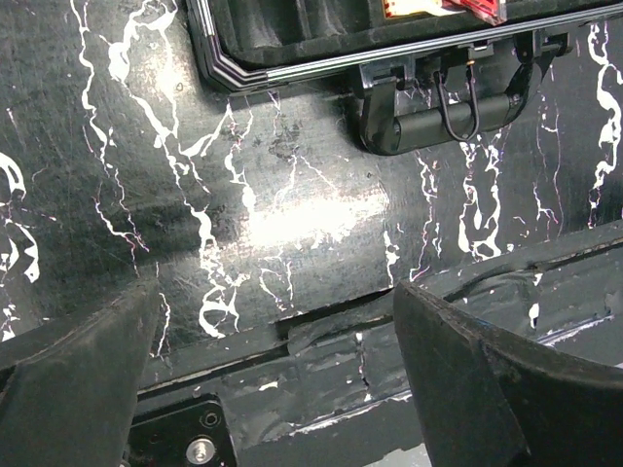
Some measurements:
Prompt: Compute the depth of point (321, 293) in camera coordinates. Round it.
Response: 31 centimetres.

Prompt: Tell me if point (135, 120) is nearer to the camera than 20 centimetres.
Response: No.

Prompt: distance camera point (136, 245)
Round it.
Response: 26 centimetres.

Prompt: Give me the range from the camera to point (608, 103). Round it.
Response: 36 centimetres.

Prompt: Point (22, 300) is how far from the camera? Round it.
Response: 24 centimetres.

Prompt: How far is point (201, 81) from me, looking through this camera? Round it.
Response: 25 centimetres.

Prompt: Report the depth value at point (60, 118). Round it.
Response: 23 centimetres.

